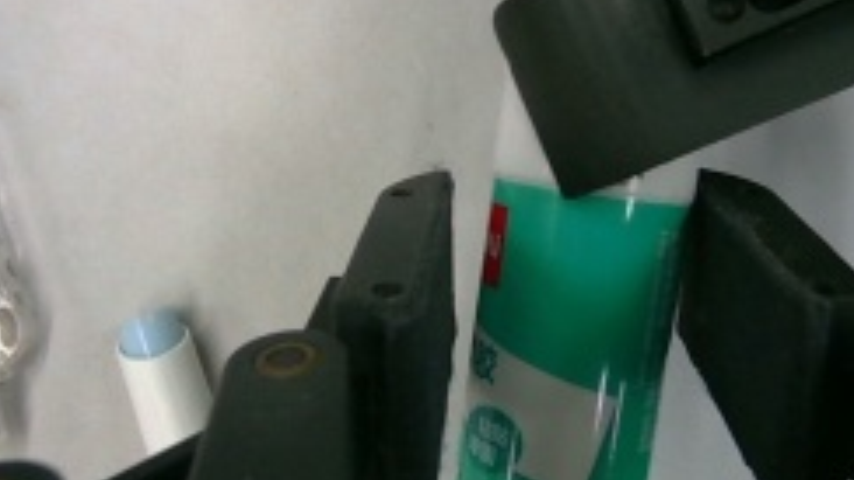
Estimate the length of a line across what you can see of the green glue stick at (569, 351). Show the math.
True size ≈ 2.3 cm
Edges: (475, 339), (663, 363)
Apparent size = √((663 − 475)² + (363 − 339)²) = 190 px
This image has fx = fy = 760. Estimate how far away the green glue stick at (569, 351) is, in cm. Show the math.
Depth = focal length × true size / apparent size = 760 × 2.3 / 190 = 9.2 cm
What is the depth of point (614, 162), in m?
0.08
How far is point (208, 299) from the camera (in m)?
0.15
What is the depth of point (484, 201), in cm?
15.8
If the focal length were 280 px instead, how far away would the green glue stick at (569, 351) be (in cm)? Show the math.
Depth = focal length × true size / apparent size = 280 × 2.3 / 190 = 3.4 cm
